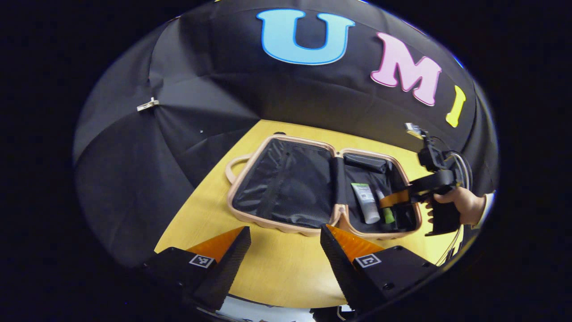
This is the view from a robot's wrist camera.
Prompt: What is the distance between the camera and the yellow wooden table at (277, 268)? Answer in a sentence.
Response: The z-distance from the camera to the yellow wooden table at (277, 268) is 21.7 cm.

Prompt: how far away is the surface at (313, 131) from the camera in this shot
Answer in a sentence.
Response: The distance between the camera and the surface at (313, 131) comes out to 61.2 cm.

Prompt: Tell me how far into the scene the surface at (300, 166) sits, measured from the camera. Tell me briefly.
Response: The surface at (300, 166) is at a depth of 40.7 cm.

Prompt: If I'm looking through this camera, how far away is the surface at (367, 201)? Answer in a sentence.
Response: By my estimate, the surface at (367, 201) is 32.8 cm from the camera.

